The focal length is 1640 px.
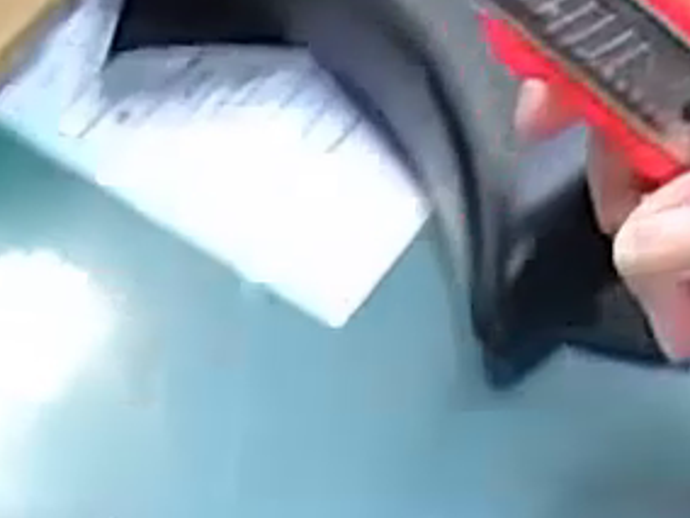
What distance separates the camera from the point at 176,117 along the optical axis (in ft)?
1.554

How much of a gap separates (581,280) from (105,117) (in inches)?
5.83

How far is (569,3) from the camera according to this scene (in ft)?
0.977

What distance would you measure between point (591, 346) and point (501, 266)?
0.121 ft

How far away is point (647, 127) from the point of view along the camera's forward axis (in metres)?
0.314

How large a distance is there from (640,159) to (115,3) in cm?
20.7

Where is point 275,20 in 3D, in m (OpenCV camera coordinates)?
(-0.019, -0.067, 0.465)

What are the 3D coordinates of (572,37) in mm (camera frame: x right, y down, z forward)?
(41, -40, 300)

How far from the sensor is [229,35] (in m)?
0.471

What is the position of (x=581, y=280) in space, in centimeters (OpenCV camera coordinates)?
(6.2, 0.6, 42.4)

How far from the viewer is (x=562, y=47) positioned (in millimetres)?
298

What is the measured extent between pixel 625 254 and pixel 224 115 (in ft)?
0.603

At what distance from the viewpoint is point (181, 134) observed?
0.474 meters

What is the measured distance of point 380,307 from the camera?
439 mm

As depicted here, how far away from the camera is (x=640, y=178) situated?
325 mm

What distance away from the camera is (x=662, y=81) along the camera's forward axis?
0.312 meters

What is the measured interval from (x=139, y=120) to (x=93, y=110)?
0.014 metres
